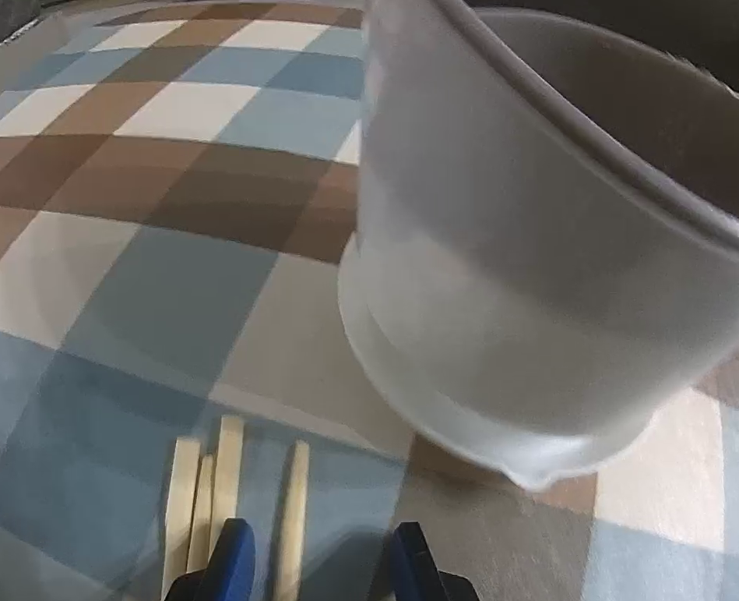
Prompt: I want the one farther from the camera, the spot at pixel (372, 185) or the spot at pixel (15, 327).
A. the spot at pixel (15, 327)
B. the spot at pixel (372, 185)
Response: A

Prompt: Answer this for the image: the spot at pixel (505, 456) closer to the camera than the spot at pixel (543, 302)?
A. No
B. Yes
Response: A

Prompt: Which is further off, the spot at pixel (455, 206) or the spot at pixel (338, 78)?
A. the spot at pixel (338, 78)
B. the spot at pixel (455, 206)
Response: A

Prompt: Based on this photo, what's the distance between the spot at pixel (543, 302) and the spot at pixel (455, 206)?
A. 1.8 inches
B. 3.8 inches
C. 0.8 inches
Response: C

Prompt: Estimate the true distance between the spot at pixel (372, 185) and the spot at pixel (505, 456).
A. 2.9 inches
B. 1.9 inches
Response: A

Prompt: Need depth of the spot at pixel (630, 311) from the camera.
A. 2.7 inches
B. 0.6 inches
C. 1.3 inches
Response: A

